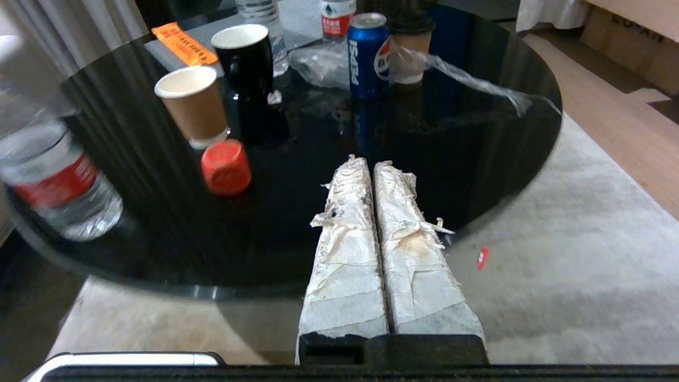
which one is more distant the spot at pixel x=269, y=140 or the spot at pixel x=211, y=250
The spot at pixel x=269, y=140.
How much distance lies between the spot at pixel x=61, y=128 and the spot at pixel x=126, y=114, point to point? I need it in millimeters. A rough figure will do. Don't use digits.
Two hundred seventy-eight millimetres.
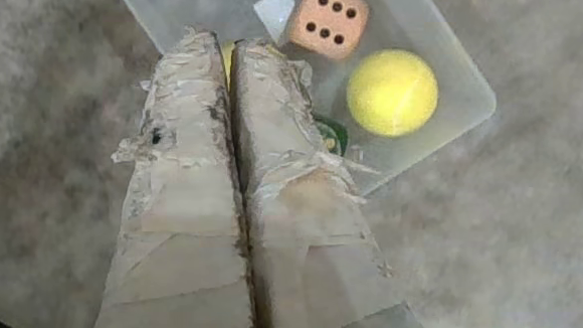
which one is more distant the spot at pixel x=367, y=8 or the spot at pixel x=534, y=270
The spot at pixel x=534, y=270.
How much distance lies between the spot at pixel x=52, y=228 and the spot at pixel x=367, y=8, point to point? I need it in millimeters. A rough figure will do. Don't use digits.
Three hundred eighteen millimetres.
